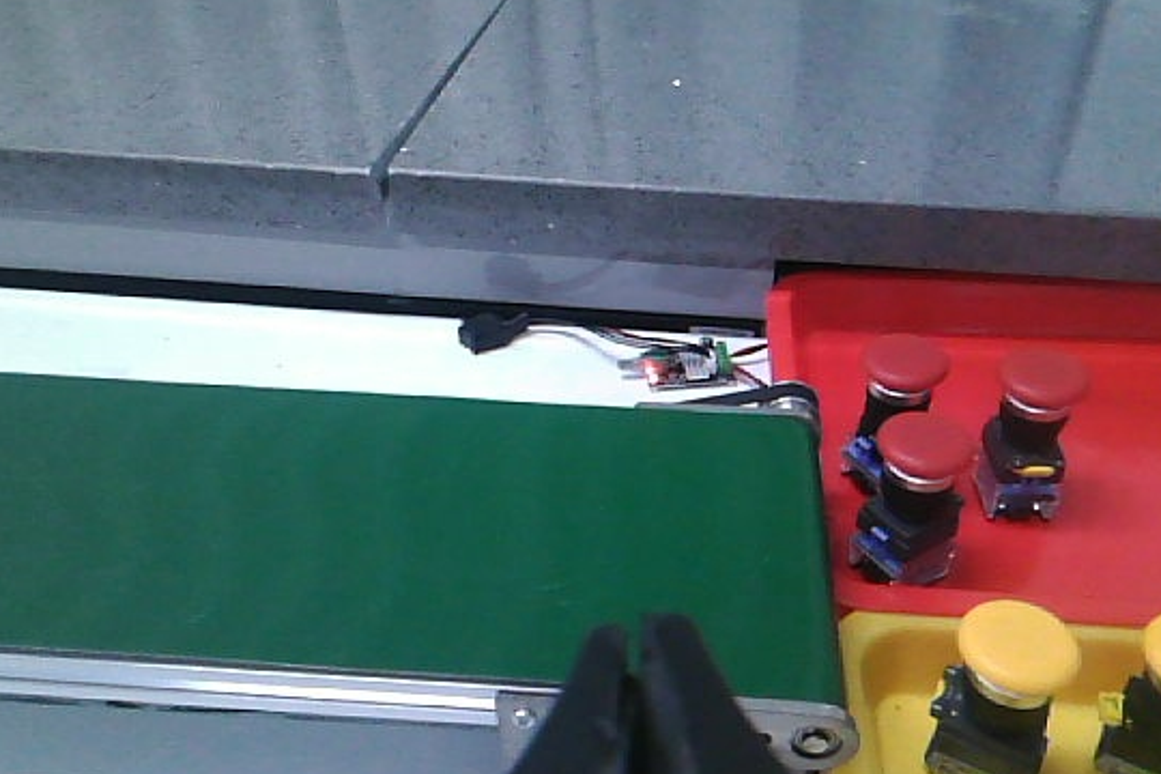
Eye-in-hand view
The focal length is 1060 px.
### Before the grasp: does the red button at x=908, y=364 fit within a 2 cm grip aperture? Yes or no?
No

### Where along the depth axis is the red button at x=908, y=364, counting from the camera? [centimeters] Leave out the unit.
46.3

